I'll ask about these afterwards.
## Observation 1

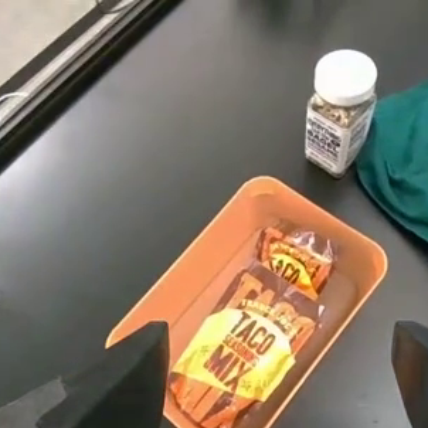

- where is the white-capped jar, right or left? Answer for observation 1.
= right
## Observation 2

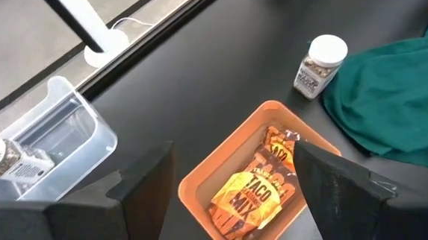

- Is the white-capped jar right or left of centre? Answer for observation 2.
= right
